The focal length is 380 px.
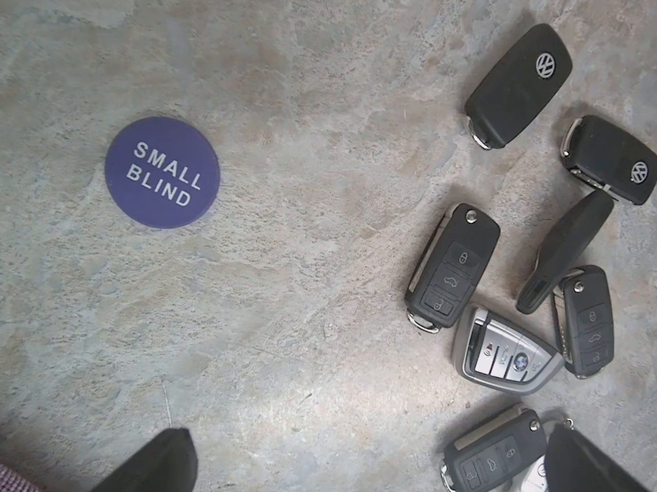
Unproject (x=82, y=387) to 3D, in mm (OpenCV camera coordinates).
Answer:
(-112, 60, 195)

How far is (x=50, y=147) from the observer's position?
17.5 cm

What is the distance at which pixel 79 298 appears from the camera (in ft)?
0.61

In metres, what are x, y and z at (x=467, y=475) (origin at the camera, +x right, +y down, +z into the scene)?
(0.083, 0.126, 0.222)

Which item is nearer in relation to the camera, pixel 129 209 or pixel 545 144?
pixel 129 209

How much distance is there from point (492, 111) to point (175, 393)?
0.21m

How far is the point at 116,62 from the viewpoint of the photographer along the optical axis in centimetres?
17.2

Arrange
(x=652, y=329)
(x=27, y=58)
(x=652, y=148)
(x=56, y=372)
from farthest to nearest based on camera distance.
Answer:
(x=652, y=329)
(x=652, y=148)
(x=56, y=372)
(x=27, y=58)

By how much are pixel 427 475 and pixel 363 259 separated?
13.4 cm

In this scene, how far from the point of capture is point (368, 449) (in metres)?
0.23

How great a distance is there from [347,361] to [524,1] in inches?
8.27

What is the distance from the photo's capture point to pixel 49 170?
0.579ft

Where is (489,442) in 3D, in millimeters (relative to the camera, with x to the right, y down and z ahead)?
(96, 108, 221)

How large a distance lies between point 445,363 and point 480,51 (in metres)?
0.17

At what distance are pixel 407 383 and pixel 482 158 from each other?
0.422 feet

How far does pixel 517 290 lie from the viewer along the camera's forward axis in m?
0.22

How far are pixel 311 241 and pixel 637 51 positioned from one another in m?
0.23

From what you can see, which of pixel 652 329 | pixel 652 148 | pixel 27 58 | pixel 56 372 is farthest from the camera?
pixel 652 329

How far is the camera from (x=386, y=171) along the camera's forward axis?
19.8cm

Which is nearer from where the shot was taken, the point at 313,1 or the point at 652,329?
the point at 313,1

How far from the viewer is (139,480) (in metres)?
0.08

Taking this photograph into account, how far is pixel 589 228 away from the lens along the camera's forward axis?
19.5 cm

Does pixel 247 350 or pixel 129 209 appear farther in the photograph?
pixel 247 350
